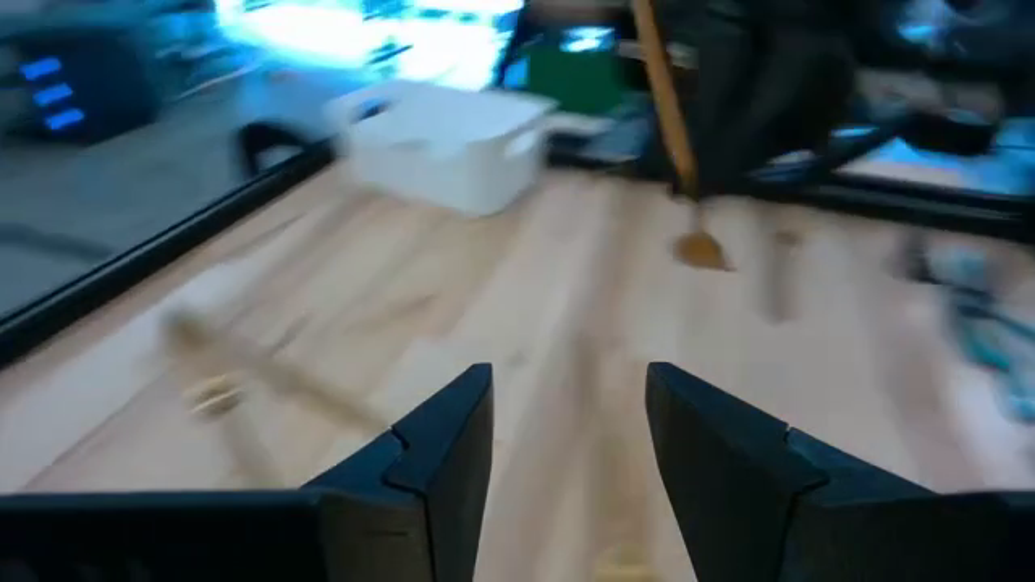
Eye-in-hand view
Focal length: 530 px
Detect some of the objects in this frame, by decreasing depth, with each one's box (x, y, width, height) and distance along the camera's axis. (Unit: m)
black electronic device: [3, 11, 159, 135], 2.606 m
white plastic bin: [327, 81, 229, 136], 0.465 m

